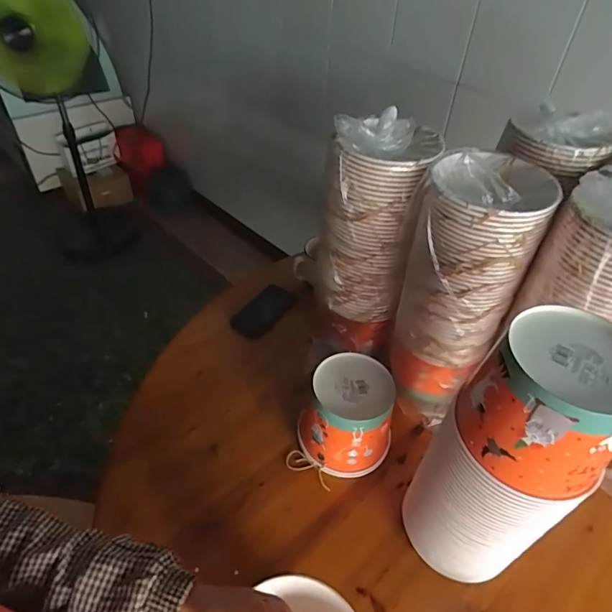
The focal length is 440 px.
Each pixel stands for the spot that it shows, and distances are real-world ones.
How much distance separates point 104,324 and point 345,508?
157.1 cm

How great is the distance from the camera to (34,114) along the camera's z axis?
2.244m

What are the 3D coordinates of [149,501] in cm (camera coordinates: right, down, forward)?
(-24.8, 30.8, 70.2)

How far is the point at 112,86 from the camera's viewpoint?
2.463 m

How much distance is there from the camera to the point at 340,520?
2.245ft

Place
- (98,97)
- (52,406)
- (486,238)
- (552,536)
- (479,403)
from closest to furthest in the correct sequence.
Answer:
(479,403)
(486,238)
(552,536)
(52,406)
(98,97)

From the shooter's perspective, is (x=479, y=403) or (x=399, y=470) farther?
(x=399, y=470)

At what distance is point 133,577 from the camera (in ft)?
1.037

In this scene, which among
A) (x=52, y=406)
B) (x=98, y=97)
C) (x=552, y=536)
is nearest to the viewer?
(x=552, y=536)

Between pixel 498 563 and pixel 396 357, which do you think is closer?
pixel 498 563

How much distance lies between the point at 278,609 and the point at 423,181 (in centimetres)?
51.3

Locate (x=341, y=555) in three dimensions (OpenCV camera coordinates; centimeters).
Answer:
(5.2, 36.3, 64.7)

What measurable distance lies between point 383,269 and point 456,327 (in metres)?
0.147

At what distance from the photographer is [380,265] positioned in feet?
2.388

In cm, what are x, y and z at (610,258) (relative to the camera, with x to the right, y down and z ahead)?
(35.2, -5.5, 51.4)

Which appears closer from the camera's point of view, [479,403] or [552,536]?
[479,403]

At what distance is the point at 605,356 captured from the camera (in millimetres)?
420

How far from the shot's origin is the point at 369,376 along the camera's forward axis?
2.348ft

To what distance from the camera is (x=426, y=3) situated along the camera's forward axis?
1.338 metres

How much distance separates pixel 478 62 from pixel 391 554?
114.8 centimetres

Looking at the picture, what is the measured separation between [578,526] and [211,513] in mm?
574

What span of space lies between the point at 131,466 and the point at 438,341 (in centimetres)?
53.7

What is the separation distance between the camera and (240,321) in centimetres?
97.3
